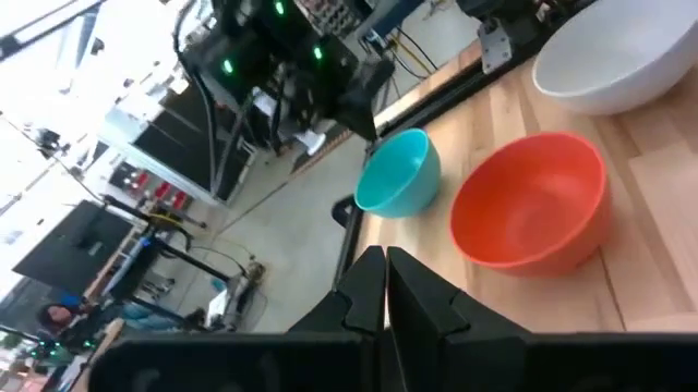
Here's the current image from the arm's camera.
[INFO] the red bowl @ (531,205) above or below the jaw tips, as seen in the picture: above
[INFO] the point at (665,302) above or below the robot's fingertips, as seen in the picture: below
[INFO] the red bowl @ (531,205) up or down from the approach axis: down
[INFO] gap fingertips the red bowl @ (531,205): 33cm
